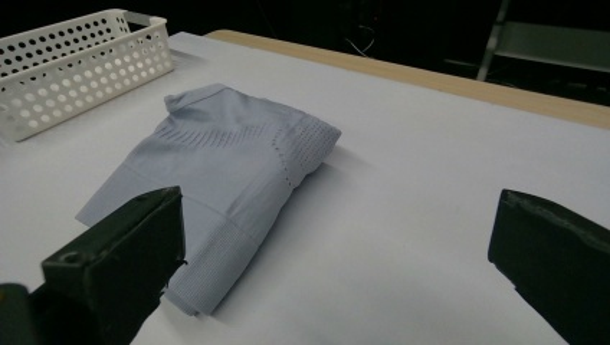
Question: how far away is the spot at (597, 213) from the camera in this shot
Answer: 25 centimetres

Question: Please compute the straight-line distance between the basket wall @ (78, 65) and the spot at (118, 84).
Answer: 6 centimetres

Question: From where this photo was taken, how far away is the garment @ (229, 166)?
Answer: 25 centimetres

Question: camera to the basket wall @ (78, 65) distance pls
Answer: 40 centimetres

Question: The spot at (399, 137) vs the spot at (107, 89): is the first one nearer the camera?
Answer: yes

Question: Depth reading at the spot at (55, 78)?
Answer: 38 centimetres

